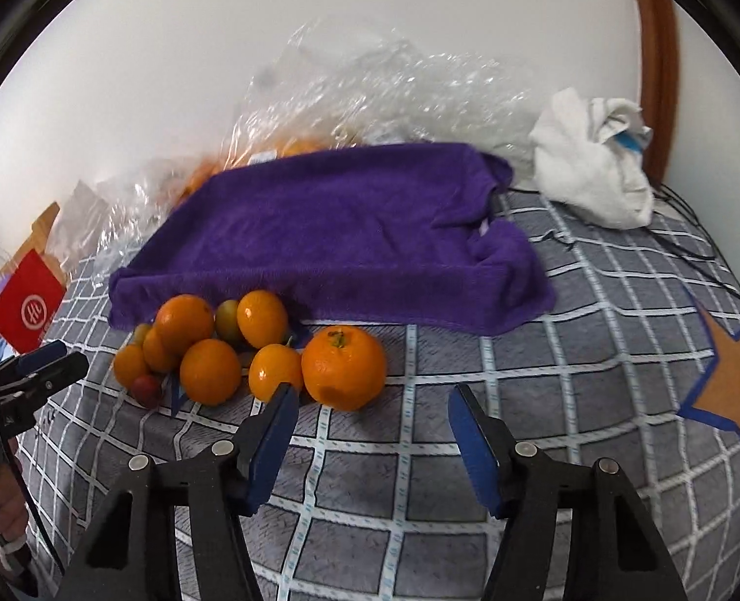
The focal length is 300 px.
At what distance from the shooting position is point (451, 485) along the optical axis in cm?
11.2

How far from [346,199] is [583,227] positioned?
22.8cm

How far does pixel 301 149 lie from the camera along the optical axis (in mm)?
367

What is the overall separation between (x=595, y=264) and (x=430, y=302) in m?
0.142

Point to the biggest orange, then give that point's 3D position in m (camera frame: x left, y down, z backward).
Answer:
[342,366], at (0.012, 0.030, -0.134)

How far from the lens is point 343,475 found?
12.4 centimetres

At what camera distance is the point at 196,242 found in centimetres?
29.0

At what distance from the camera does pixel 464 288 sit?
0.508 ft

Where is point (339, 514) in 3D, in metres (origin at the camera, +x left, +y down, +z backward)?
(0.014, 0.096, -0.110)

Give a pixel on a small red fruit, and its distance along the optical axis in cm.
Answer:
(145, 389), 15.6 cm

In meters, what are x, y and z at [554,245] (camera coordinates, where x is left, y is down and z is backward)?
(-0.143, -0.044, -0.200)

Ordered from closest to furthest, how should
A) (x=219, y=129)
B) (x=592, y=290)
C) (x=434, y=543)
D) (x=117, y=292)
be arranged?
(x=434, y=543) → (x=592, y=290) → (x=117, y=292) → (x=219, y=129)

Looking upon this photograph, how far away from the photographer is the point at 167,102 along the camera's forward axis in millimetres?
381

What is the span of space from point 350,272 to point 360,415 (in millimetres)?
77

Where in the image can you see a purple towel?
[332, 234]

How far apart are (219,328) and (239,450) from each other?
0.127m

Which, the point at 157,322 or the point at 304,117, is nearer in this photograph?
the point at 157,322

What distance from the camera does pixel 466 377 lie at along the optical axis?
0.489ft

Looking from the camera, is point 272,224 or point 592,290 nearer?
point 592,290

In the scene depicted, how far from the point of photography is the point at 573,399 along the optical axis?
125 millimetres
